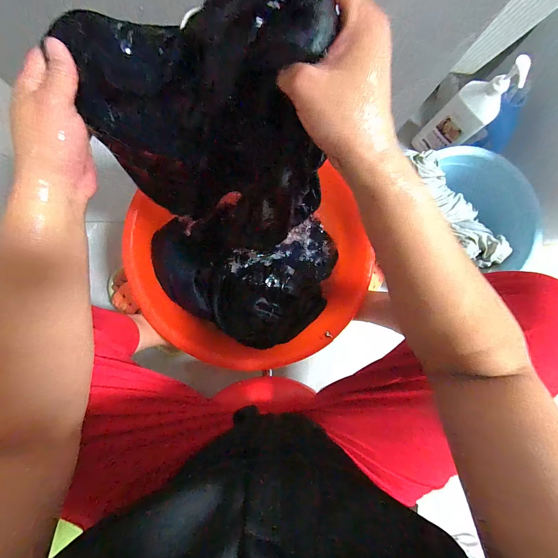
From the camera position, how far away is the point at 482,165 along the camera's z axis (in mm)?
712

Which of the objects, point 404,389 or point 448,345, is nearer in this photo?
point 448,345

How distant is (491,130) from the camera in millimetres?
680

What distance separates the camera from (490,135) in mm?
684

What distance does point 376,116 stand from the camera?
0.18m

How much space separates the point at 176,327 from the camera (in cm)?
54.4

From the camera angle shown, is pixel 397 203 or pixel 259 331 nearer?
pixel 397 203

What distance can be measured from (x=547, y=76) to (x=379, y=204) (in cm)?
81.7

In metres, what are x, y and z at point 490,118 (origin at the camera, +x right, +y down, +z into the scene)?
(0.476, -0.360, 0.616)

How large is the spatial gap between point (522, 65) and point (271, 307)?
0.66 metres

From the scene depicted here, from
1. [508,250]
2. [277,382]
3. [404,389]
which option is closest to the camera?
[404,389]

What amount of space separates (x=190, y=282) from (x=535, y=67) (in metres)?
0.95

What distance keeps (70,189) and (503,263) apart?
0.89 metres

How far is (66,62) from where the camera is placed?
0.22 meters

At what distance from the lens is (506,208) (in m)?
0.69

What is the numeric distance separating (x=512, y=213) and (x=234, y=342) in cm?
73.5

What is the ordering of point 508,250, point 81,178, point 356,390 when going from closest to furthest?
point 81,178
point 356,390
point 508,250

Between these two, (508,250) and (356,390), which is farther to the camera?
(508,250)

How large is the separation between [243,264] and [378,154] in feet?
1.44

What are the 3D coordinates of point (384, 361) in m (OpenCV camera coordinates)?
(0.156, 0.123, 0.406)

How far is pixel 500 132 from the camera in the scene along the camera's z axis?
26.16 inches

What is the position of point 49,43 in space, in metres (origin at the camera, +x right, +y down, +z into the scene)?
(-0.182, -0.187, 0.217)

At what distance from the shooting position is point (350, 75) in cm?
17.3
